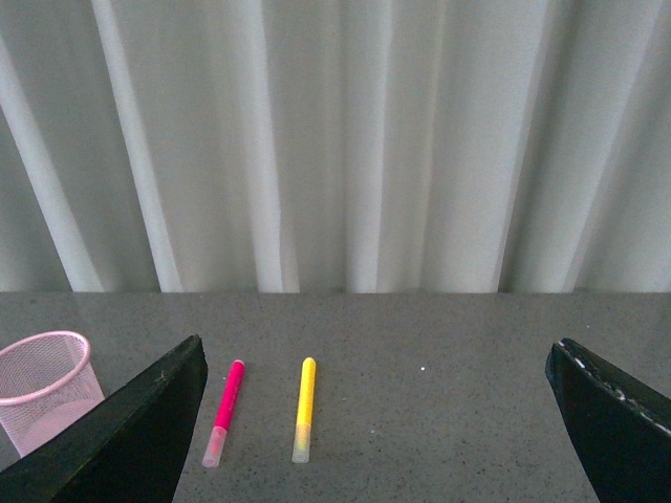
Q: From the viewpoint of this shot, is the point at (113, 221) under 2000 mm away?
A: yes
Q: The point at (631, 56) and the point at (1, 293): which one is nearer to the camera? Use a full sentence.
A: Between the point at (631, 56) and the point at (1, 293), the lens is nearest to the point at (631, 56).
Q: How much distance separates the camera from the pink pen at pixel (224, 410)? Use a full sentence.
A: The camera is separated from the pink pen at pixel (224, 410) by 436 mm.
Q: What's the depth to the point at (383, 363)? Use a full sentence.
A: The distance between the lens and the point at (383, 363) is 513 mm.
